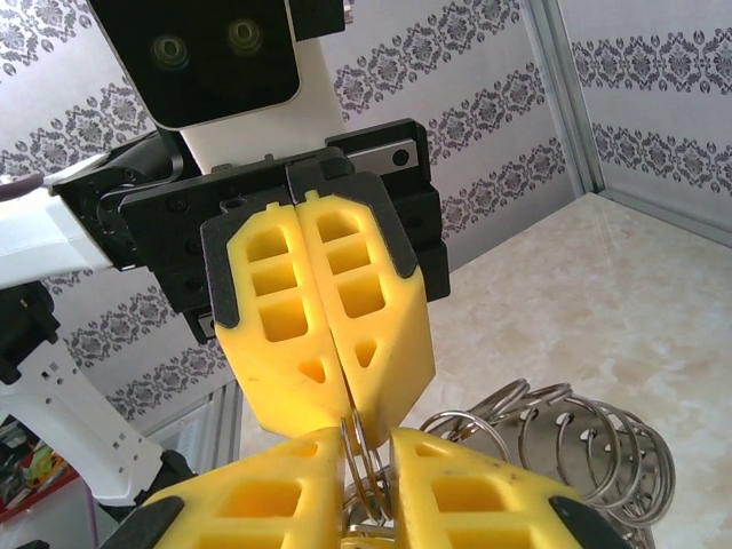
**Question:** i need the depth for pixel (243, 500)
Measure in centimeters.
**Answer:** About 7.0 cm.

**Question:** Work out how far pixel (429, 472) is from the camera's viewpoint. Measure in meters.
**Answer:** Estimated at 0.071 m.

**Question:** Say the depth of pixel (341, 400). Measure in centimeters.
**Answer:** Maybe 9.2 cm.

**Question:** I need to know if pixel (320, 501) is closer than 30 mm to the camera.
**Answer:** No

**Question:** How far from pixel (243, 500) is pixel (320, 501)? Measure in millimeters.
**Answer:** About 15 mm apart.

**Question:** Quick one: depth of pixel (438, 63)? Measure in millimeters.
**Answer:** 687 mm from the camera.

